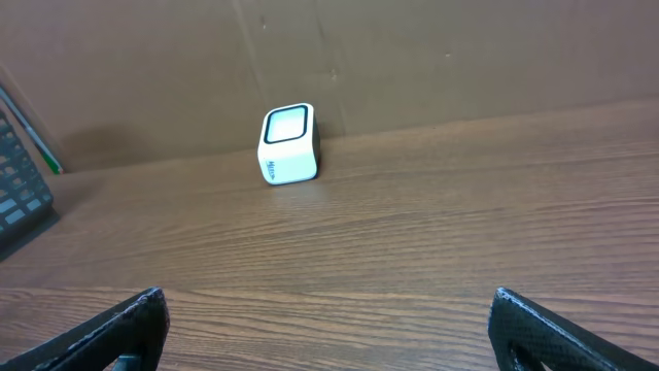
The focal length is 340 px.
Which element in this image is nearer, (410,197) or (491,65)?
(410,197)

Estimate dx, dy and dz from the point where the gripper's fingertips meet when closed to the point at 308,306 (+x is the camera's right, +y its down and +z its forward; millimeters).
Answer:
(-17, 82, 224)

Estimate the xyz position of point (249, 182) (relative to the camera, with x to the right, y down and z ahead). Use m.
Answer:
(-0.132, -0.002, 0.576)

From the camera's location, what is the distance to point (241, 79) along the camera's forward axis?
2.109 feet

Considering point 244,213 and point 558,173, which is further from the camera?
point 244,213

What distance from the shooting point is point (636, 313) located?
0.241 meters

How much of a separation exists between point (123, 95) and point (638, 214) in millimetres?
885

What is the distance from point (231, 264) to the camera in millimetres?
400

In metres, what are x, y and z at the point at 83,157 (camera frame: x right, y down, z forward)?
(-0.638, -0.071, 0.870)

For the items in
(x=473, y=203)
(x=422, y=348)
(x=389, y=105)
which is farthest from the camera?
(x=389, y=105)

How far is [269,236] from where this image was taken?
0.431 metres

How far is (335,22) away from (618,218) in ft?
1.514

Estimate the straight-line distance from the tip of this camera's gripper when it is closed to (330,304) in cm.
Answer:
23.4

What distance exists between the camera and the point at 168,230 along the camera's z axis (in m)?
0.507

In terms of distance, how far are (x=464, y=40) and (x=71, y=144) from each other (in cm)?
94.5

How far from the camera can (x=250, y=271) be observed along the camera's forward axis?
1.250ft

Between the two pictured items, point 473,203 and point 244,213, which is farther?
point 244,213

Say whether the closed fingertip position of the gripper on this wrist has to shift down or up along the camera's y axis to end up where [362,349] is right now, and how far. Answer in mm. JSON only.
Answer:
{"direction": "down", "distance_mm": 99}

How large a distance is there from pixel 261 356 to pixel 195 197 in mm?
364

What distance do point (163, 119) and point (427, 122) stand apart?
1.854 ft

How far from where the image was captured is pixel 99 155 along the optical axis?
2.793 feet

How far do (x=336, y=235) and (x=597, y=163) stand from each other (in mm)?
326

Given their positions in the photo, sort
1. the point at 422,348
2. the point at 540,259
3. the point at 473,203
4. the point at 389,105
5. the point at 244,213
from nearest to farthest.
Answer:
the point at 422,348, the point at 540,259, the point at 473,203, the point at 244,213, the point at 389,105

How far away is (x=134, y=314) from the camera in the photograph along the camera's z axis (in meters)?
0.079

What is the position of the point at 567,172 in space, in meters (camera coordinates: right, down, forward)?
(0.288, -0.014, 0.396)

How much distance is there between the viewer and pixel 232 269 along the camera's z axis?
393mm

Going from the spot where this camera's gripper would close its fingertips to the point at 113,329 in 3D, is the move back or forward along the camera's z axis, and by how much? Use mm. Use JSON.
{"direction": "back", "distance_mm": 23}
